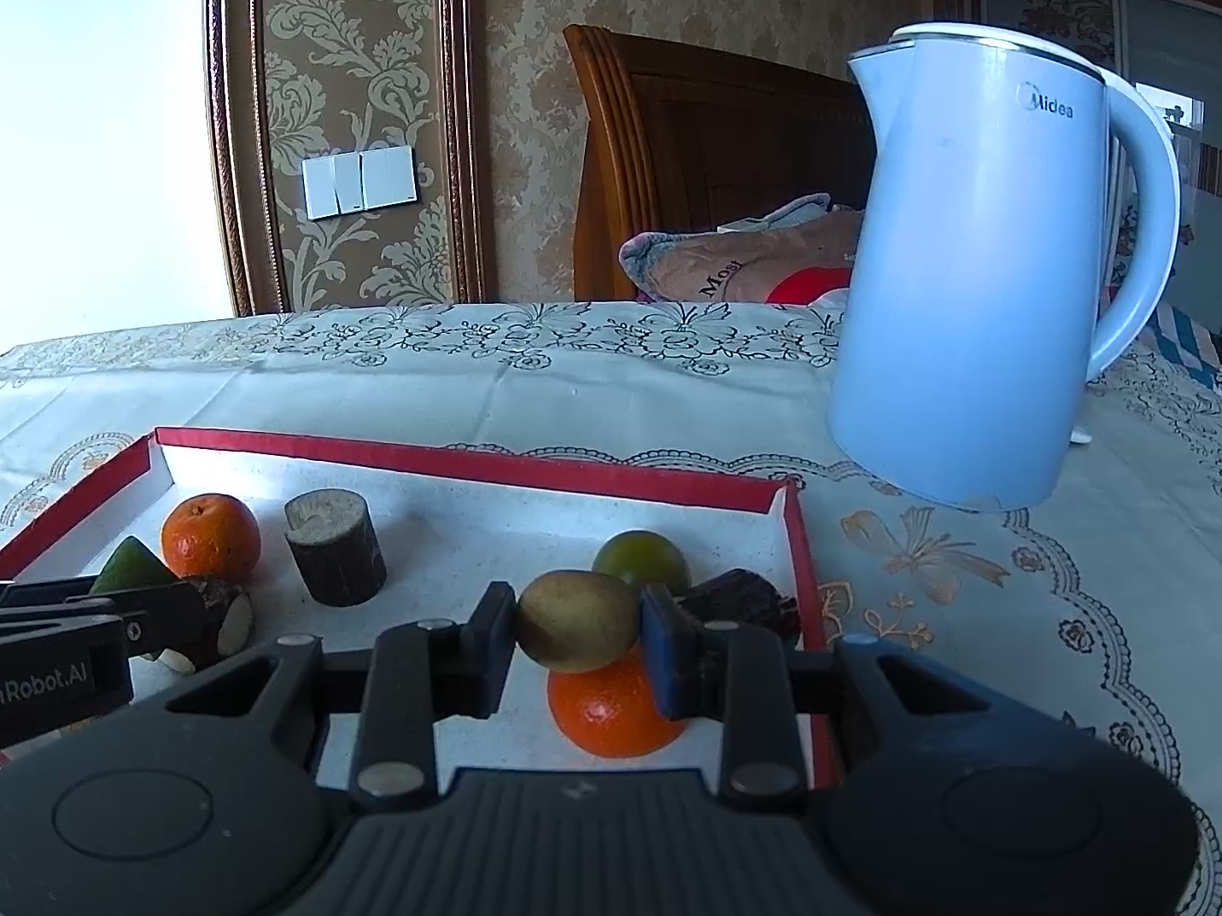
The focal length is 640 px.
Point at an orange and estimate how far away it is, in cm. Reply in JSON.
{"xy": [210, 534], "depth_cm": 21.8}
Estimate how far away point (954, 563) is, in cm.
23.6
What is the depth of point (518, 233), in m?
1.116
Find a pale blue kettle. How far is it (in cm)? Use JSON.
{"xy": [973, 341], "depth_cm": 25.2}
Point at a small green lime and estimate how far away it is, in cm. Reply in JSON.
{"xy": [641, 557], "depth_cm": 20.5}
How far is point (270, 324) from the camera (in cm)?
54.7
